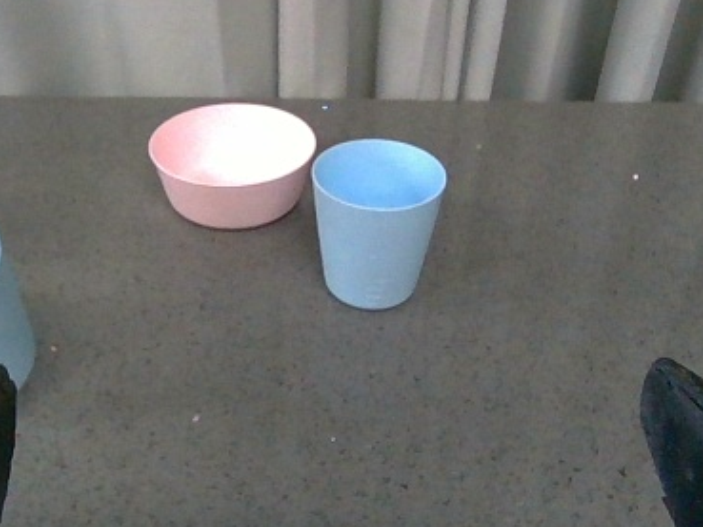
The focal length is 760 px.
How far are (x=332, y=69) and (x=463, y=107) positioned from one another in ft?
0.418

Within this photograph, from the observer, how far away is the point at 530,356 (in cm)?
45.0

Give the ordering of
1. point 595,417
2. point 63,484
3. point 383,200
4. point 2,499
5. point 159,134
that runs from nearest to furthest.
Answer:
point 2,499 → point 63,484 → point 595,417 → point 383,200 → point 159,134

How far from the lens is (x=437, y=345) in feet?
1.483

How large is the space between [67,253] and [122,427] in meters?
0.164

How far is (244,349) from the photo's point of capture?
43.8cm

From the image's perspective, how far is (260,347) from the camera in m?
0.440

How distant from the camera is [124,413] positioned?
1.293 feet

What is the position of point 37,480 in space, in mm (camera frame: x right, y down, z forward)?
(-151, 105, 357)

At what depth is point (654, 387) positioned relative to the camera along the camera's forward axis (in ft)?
0.343

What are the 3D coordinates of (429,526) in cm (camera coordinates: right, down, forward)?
(3.4, 11.8, 35.7)

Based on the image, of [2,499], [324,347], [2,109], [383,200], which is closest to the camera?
[2,499]

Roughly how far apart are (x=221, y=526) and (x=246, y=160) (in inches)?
12.50

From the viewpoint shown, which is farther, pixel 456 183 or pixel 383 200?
pixel 456 183

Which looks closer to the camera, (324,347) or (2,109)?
(324,347)

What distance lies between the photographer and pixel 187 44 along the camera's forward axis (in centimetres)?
67.2

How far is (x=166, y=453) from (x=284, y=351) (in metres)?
0.094

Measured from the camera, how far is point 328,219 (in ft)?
1.436

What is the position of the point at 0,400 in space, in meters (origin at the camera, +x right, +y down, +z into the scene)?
(-0.044, 0.017, 0.091)

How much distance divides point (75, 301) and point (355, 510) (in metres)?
0.221

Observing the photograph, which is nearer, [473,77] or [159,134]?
[159,134]

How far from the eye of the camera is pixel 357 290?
0.463m

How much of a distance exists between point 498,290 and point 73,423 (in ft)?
0.883
